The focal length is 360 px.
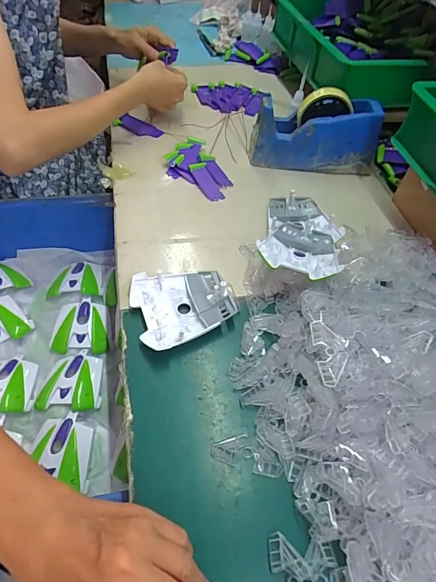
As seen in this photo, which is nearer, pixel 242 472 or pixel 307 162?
pixel 242 472

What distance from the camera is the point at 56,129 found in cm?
48.2

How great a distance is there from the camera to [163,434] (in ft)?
1.131

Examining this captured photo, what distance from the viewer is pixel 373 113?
544mm

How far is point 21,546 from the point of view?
0.229 metres

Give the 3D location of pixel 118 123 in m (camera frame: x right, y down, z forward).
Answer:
(-0.179, -0.302, 0.652)

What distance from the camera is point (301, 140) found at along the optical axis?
0.568 meters

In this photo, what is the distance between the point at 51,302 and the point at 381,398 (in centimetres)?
54.3

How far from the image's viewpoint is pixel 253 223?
514mm

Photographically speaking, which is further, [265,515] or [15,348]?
[15,348]

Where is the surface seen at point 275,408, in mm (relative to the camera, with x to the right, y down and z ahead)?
(56, 114, 351)

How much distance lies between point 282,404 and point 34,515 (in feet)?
0.715

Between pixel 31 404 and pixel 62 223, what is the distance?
12.00 inches

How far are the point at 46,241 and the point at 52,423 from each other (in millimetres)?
332

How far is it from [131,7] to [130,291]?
1.013 metres

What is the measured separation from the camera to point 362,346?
371mm

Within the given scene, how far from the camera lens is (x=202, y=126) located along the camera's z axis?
66.2 centimetres

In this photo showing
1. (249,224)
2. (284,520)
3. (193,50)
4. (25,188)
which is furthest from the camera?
(193,50)

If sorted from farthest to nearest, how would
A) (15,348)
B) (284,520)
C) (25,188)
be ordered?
(25,188) → (15,348) → (284,520)

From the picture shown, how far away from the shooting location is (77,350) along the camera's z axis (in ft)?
1.917

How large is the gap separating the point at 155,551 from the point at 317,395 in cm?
19.0

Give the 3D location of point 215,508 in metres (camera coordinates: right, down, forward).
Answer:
(-0.003, 0.189, 0.313)

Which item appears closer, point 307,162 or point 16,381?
point 16,381
